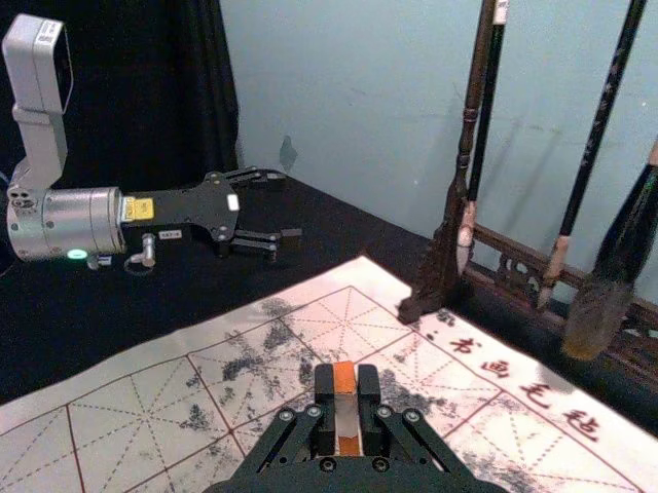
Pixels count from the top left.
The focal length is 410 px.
Could you tell me how far apart the dark curtain at [185, 82] and pixel [159, 467] really are?
A) 31.0 in B) 50.0 in C) 19.2 in D) 80.6 in
Answer: A
Compute the depth of the dark curtain at [185, 82] in camera coordinates.
A) 33.8 in B) 18.7 in
Answer: A
Is it the case that pixel [39, 397] lies farther from the camera than pixel [425, 32]?
A) Yes B) No
Answer: B
How far is pixel [614, 76] from where the picture was taken?
A) 15.5 in B) 5.6 in C) 9.3 in
Answer: C
Checking: how far is pixel [425, 32] from pixel [423, 373]?
A) 15.5 in B) 33.6 in C) 72.5 in D) 7.2 in
Answer: A
